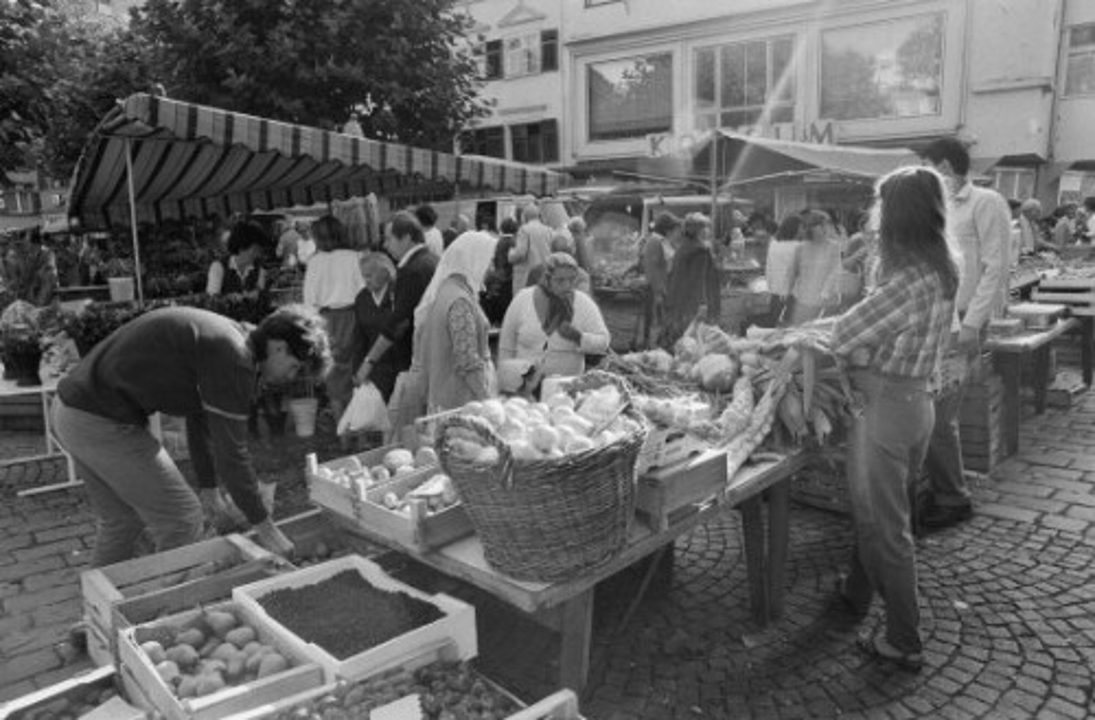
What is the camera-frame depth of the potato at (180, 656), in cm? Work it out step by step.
Edge pixels: (166, 656), (199, 656)
Real size parallel to the image plane ≈ 10.2 cm
Size in pixels = 199 − 166 = 33 px
Focal length ≈ 820 px
Depth = focal length × real size / size in pixels = 820 × 10.2 / 33 = 253.5 cm
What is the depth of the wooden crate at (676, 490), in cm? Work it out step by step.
Edge pixels: (635, 509), (728, 475)
Real size parallel to the image plane ≈ 33.3 cm
Size in pixels = √((728 − 635)² + (509 − 475)²) = 99 px
Depth = focal length × real size / size in pixels = 820 × 33.3 / 99 = 275.8 cm
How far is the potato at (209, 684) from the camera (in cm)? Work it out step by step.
Edge pixels: (196, 690), (224, 679)
Real size parallel to the image plane ≈ 8.9 cm
Size in pixels = √((224 − 196)² + (690 − 679)²) = 30 px
Depth = focal length × real size / size in pixels = 820 × 8.9 / 30 = 243.3 cm
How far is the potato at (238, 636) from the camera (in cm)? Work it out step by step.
Edge pixels: (224, 642), (252, 628)
Real size parallel to the image plane ≈ 10.3 cm
Size in pixels = √((252 − 224)² + (642 − 628)²) = 31 px
Depth = focal length × real size / size in pixels = 820 × 10.3 / 31 = 272.5 cm
